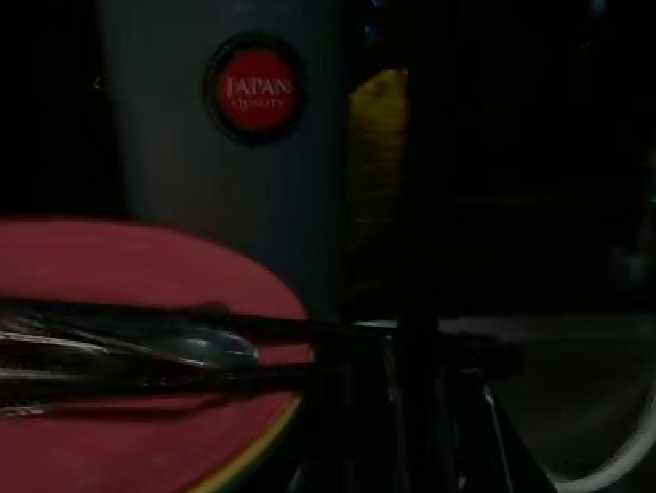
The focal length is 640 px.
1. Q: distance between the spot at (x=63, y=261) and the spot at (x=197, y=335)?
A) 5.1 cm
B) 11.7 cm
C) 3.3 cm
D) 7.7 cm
B) 11.7 cm
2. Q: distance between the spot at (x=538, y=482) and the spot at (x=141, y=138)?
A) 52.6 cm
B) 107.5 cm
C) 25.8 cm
C) 25.8 cm
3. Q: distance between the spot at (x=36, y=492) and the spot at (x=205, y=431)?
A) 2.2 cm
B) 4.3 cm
B) 4.3 cm
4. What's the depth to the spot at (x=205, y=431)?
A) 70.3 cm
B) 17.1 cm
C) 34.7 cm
B) 17.1 cm
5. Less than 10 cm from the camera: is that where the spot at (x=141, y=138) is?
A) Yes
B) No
B) No
